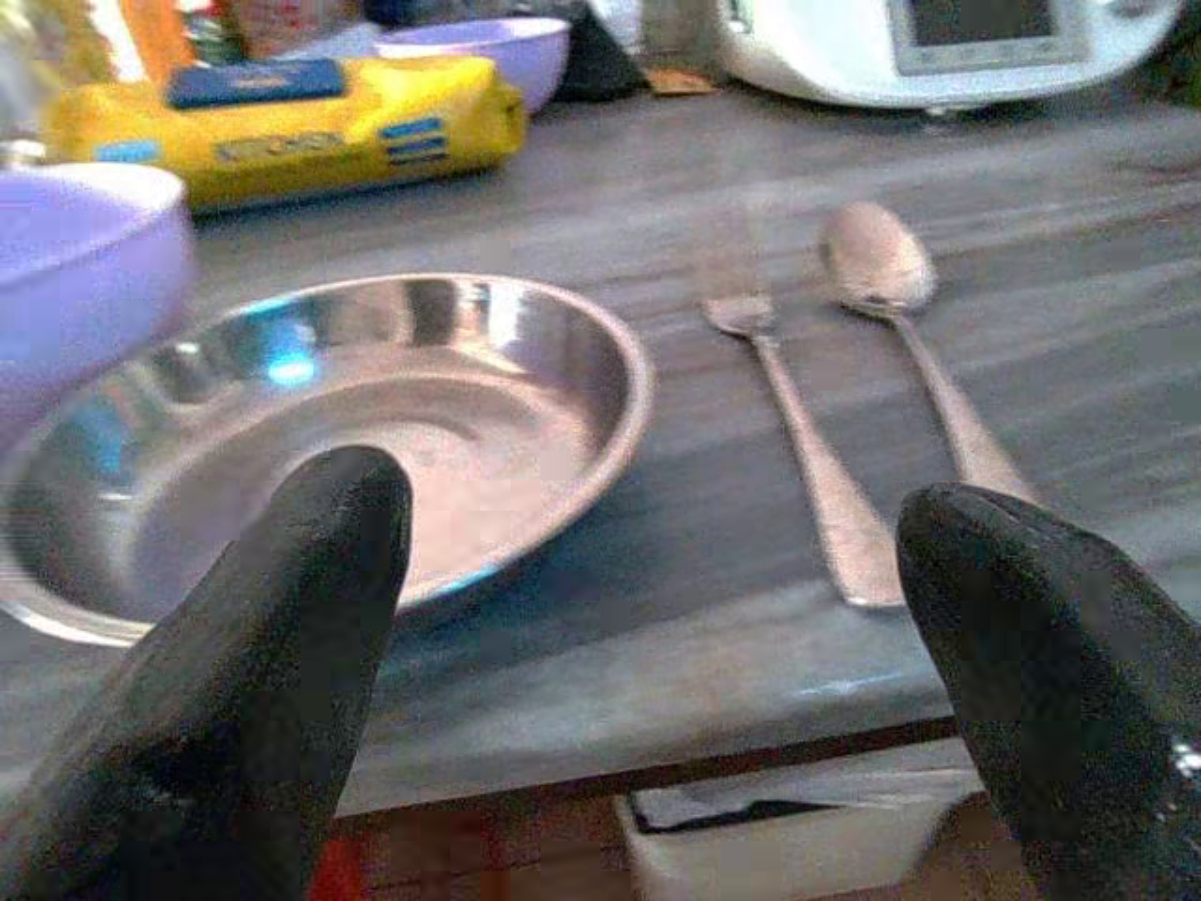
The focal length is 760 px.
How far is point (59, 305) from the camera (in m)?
0.208
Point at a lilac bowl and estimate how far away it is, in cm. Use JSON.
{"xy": [528, 47], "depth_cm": 53.7}
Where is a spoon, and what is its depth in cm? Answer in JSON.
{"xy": [877, 261], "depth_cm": 29.5}
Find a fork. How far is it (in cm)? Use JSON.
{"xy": [852, 534], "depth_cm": 19.6}
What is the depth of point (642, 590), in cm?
18.8
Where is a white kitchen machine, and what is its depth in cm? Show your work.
Position in the image: (920, 55)
Edges: (719, 54), (1149, 54)
Apparent size = 1149 - 719 = 430 px
Actual size ≈ 28.7 cm
Depth = focal length × actual size / apparent size = 760 × 28.7 / 430 = 50.7 cm
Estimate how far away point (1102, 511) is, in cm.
19.9
